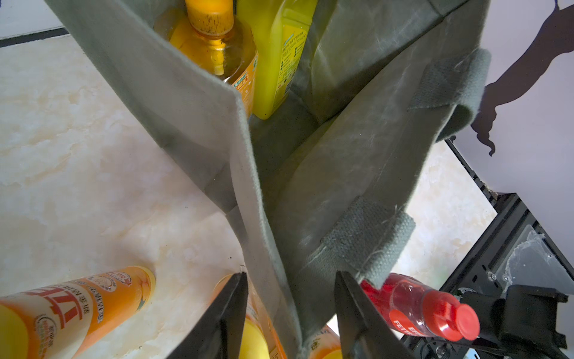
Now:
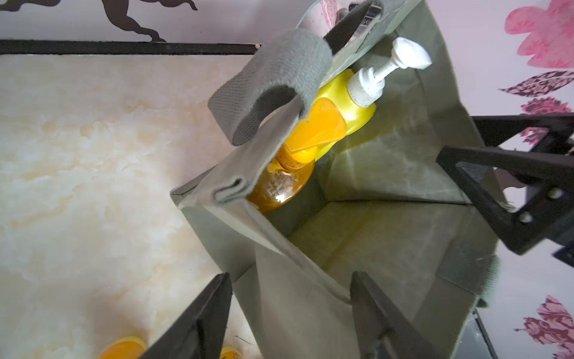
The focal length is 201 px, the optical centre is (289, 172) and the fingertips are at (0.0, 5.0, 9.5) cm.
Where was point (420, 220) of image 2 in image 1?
[393, 69]
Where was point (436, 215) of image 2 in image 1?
[410, 54]
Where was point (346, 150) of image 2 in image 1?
[317, 46]
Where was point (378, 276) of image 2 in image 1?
[346, 143]
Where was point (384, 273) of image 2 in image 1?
[352, 138]
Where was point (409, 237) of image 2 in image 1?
[380, 92]
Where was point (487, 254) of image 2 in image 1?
[468, 53]
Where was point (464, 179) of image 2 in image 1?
out of view
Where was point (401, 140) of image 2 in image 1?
out of view
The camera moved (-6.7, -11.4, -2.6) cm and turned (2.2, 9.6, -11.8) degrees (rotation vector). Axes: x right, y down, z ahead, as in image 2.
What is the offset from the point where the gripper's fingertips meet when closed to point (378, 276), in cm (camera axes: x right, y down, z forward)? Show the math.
In image 1: (346, 143)
Lens distortion: small
Corrected for the turn = (346, 143) rotated by (-2.2, -9.6, 11.8) degrees = (315, 160)
Parallax in y = 160 - 276 = -116 px
Pixels from centre = 160 - 172 = -12 px
Depth = (focal length * move down - pixels from centre * move ahead) / parallax = (201 * (-11.4) - (-12) * (-2.6)) / (-116) = (-2291.4 - 31.2) / (-116) = -2322.6 / (-116) = 20.0 cm
Right of the camera: about 8.9 cm
Down from the camera: about 9.7 cm
From the fingertips = (right, down, depth) - fingertips = (8.9, 9.7, 20.0) - (0.0, 5.0, 9.5) = (8.9, 4.7, 10.5) cm
Would the fingertips close on that exact spot? no
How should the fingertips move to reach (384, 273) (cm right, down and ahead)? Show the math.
In image 1: (352, 138)
Lens distortion: small
Corrected for the turn = (352, 138) rotated by (-2.2, -9.6, 11.8) degrees = (321, 157)
Parallax in y = 157 - 273 = -116 px
Pixels from centre = 157 - 172 = -15 px
Depth = (focal length * move down - pixels from centre * move ahead) / parallax = (201 * (-11.4) - (-15) * (-2.6)) / (-116) = (-2291.4 - 39) / (-116) = -2330.4 / (-116) = 20.1 cm
Right of the camera: about 9.5 cm
Down from the camera: about 9.5 cm
From the fingertips = (right, down, depth) - fingertips = (9.5, 9.5, 20.1) - (0.0, 5.0, 9.5) = (9.5, 4.5, 10.6) cm
Would the fingertips close on that exact spot? no
